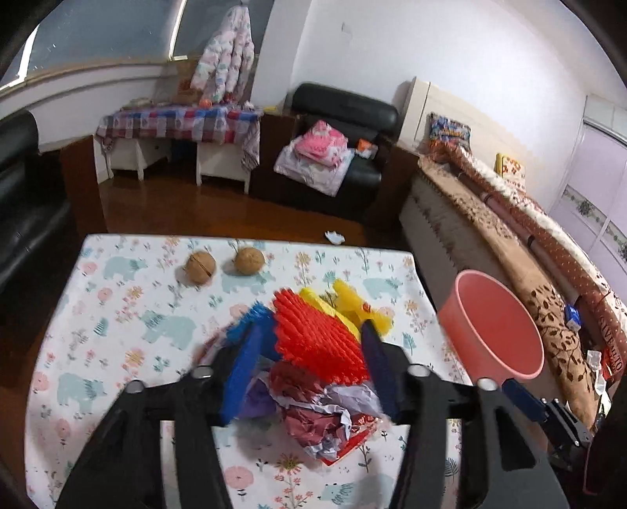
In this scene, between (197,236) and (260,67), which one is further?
(260,67)

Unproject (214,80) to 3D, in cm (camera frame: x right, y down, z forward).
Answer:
(-63.0, -120.0, 112.7)

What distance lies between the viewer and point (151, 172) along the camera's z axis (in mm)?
1508

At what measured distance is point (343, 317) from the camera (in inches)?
9.55

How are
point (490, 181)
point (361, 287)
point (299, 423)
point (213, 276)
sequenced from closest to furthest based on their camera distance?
1. point (299, 423)
2. point (213, 276)
3. point (361, 287)
4. point (490, 181)

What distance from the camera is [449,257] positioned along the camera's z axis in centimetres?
87.2

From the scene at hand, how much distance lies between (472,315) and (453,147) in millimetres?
1401

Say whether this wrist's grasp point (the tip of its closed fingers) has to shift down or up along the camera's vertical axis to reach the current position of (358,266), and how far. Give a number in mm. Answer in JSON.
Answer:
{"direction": "up", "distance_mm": 35}

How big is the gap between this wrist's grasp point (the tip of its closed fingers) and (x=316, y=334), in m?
0.009

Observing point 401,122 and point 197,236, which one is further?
point 401,122

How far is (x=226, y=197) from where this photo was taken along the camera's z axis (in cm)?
141.8

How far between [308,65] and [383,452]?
2.161 m

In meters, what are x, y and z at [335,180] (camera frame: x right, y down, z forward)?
(0.131, -0.469, 1.262)

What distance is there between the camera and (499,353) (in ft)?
1.139

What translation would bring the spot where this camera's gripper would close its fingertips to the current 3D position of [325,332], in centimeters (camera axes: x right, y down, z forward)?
(0.9, 0.6, 1.5)

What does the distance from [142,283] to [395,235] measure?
1.450 m

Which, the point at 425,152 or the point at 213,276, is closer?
the point at 213,276

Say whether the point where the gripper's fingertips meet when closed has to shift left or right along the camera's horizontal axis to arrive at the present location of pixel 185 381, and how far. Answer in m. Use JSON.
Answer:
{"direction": "left", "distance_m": 0.041}

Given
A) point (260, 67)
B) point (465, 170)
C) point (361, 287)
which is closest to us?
point (361, 287)

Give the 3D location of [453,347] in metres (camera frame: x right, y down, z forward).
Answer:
(0.185, 0.106, 0.263)

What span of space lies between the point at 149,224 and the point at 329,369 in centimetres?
134.3

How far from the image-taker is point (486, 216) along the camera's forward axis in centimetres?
78.1

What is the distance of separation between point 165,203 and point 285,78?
4.178 feet

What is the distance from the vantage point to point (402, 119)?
1.550 meters

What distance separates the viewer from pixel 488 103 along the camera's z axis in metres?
1.344

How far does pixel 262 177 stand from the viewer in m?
1.352

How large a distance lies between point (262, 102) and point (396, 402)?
2042 millimetres
